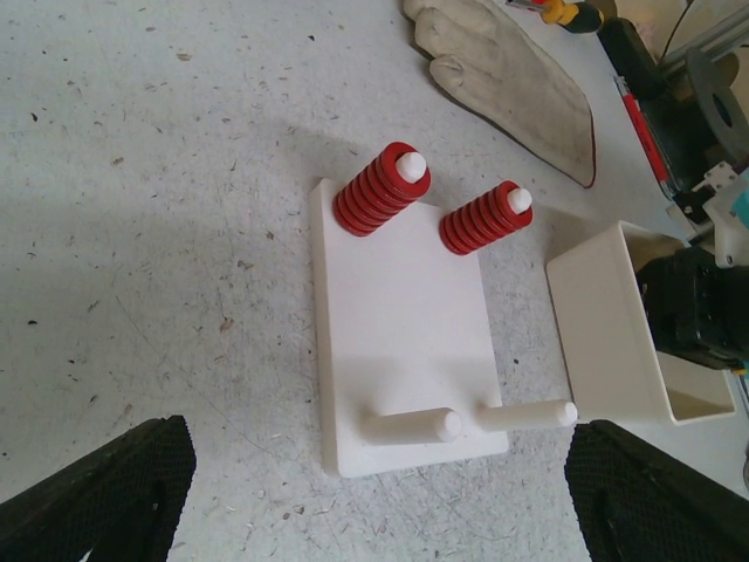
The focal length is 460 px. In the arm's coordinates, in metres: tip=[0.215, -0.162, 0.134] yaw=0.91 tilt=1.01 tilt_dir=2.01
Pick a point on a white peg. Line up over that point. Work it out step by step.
White peg: pixel (440, 424)
Where the gripper would land: (213, 466)
Gap right in the picture ~ 0.065 m
Gap up in the picture ~ 0.014 m
Picture right, in the arm's axes = (cos(yaw), sin(yaw)) = (cos(0.91), sin(0.91)) = (0.614, 0.790)
Picture up, in the arm's axes = (-sin(yaw), cos(yaw)) = (-0.790, 0.614)
Move = gap right * picture right + gap up * picture up = 0.065 * (0.614, 0.790) + 0.014 * (-0.790, 0.614) = (0.029, 0.060) m
Goal = tip + move = (0.215, -0.162) + (0.029, 0.060) = (0.244, -0.102) m
Distance to move = sqrt(0.029**2 + 0.060**2) = 0.067 m
Lined up before moving (within 0.02 m)? 0.067 >= 0.02, so no
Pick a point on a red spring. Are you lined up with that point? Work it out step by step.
Red spring: pixel (378, 193)
Where the gripper would land: (213, 466)
Gap right in the picture ~ 0.048 m
Gap up in the picture ~ 0.124 m
Picture right, in the arm's axes = (cos(yaw), sin(yaw)) = (cos(0.91), sin(0.91)) = (0.614, 0.790)
Picture up, in the arm's axes = (-sin(yaw), cos(yaw)) = (-0.790, 0.614)
Move = gap right * picture right + gap up * picture up = 0.048 * (0.614, 0.790) + 0.124 * (-0.790, 0.614) = (-0.068, 0.114) m
Goal = tip + move = (0.215, -0.162) + (-0.068, 0.114) = (0.147, -0.048) m
Distance to move = sqrt((-0.068)**2 + 0.114**2) = 0.133 m
Lined up (within 0.02 m)? 0.133 >= 0.02, so no
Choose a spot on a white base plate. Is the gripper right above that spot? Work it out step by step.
White base plate: pixel (404, 336)
Where the gripper would land: (213, 466)
Gap right in the picture ~ 0.092 m
Gap up in the picture ~ 0.069 m
Picture right, in the arm's axes = (cos(yaw), sin(yaw)) = (cos(0.91), sin(0.91)) = (0.614, 0.790)
Picture up, in the arm's axes = (-sin(yaw), cos(yaw)) = (-0.790, 0.614)
Move = gap right * picture right + gap up * picture up = 0.092 * (0.614, 0.790) + 0.069 * (-0.790, 0.614) = (0.002, 0.115) m
Goal = tip + move = (0.215, -0.162) + (0.002, 0.115) = (0.217, -0.047) m
Distance to move = sqrt(0.002**2 + 0.115**2) = 0.115 m
Lined up (within 0.02 m)? 0.115 >= 0.02, so no
